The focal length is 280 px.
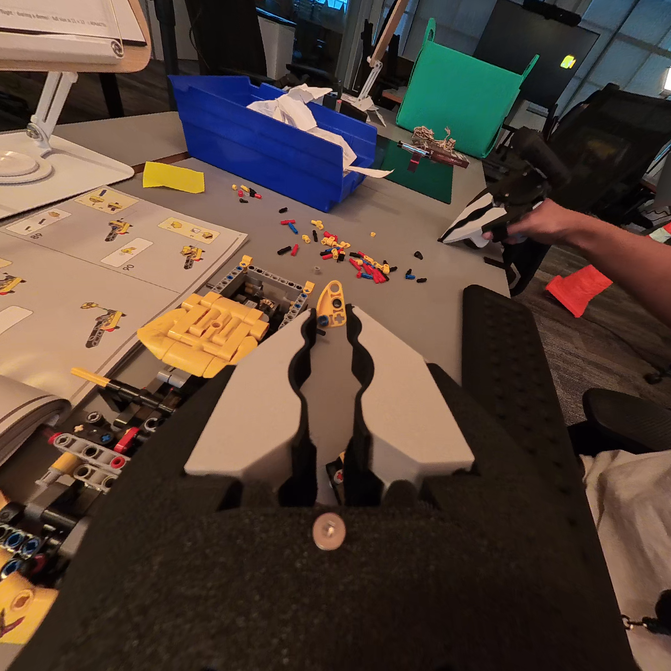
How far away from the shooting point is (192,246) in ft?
1.07

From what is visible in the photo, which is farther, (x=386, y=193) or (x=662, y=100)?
(x=662, y=100)

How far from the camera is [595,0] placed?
14.874ft

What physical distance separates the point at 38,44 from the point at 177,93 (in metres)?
0.21

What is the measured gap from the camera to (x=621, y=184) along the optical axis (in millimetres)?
2499

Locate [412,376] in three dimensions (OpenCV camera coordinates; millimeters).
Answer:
(25, 13, 90)

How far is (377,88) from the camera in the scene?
2399mm

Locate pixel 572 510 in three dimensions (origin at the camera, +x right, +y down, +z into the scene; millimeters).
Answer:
(172, 127, 205)

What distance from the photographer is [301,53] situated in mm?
4798

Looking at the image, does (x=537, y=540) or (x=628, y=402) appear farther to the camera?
(x=628, y=402)

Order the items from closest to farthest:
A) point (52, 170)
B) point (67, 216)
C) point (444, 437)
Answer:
point (444, 437) → point (67, 216) → point (52, 170)

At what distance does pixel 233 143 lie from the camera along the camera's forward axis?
1.452 ft

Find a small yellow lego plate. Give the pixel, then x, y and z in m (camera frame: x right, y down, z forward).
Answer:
[332, 304], at (-0.001, -0.016, 0.141)

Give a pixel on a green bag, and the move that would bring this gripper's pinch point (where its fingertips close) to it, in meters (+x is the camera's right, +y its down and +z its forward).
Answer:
(461, 91), offset (0.461, -0.880, 0.878)

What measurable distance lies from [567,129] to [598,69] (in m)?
6.70

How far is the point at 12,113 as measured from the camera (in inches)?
66.61

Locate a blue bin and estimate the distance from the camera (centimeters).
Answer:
[268,145], 42.4 centimeters

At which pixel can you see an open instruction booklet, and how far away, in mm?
(91,261), 270 mm

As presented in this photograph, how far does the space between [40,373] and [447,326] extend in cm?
37.5

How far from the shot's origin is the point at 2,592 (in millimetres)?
110

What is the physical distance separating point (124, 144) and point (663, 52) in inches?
327.93
